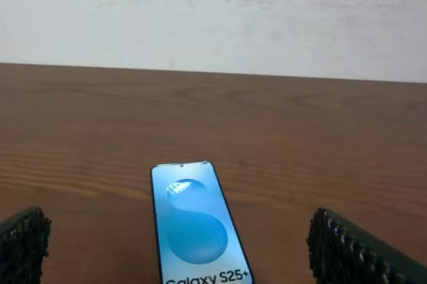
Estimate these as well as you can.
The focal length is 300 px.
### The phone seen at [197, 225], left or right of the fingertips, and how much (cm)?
1.6 right

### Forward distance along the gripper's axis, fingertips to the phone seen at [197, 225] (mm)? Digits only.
141

